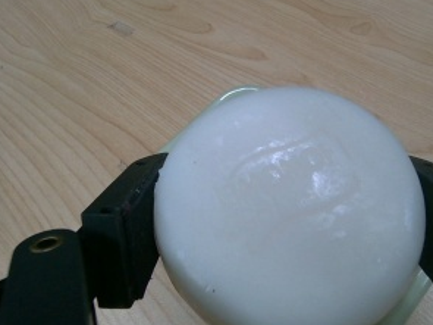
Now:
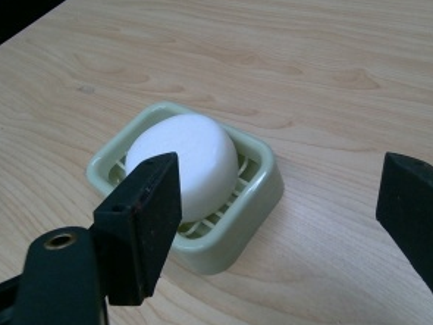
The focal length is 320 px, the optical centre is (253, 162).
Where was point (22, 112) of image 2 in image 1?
[30, 47]
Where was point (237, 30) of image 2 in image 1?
out of view
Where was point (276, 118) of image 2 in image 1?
[409, 135]
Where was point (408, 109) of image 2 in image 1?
out of view
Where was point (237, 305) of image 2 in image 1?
out of view
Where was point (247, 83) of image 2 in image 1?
[361, 66]
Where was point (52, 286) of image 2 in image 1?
on the gripper
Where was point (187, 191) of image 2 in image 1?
[329, 297]
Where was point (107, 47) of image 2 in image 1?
out of view
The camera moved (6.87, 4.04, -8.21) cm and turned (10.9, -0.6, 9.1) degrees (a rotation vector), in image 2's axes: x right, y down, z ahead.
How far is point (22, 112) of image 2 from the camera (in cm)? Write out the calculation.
Same point in image 1: (30, 47)
Lens distortion: small
Without the rotation = (30, 47) rotated by (-10.9, 0.6, -9.1) degrees = (33, 147)
Shift in y = 147 - 112 = 35 px
Pixels from centre = 147 - 162 = -15 px
Depth = (focal length × move down - pixels from centre × move ahead) / shift = (320 × 4.04 - (-15) × (-8.21)) / 35 = (1292.8 - 123.15) / 35 = 1169.65 / 35 = 33.4 cm
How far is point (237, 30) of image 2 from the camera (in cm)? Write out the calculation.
Same point in image 1: out of view, so can't triangulate
Depth by eye ≈ 34.8 cm
